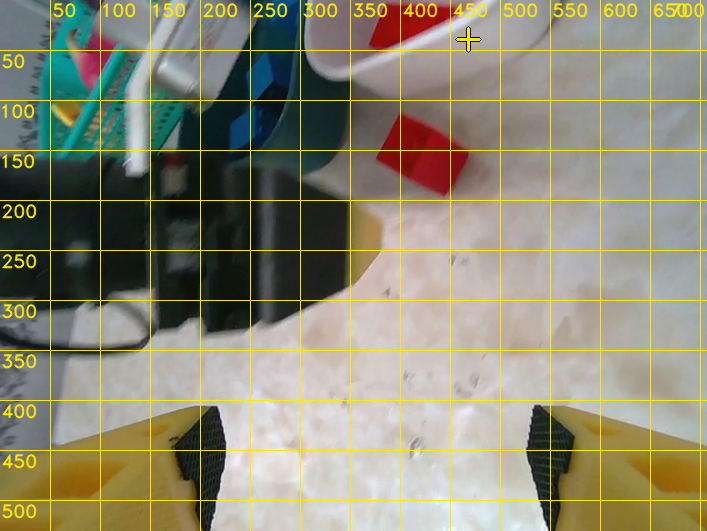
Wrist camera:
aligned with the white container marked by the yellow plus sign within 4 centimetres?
No.
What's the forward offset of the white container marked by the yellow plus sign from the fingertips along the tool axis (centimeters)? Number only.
20.2
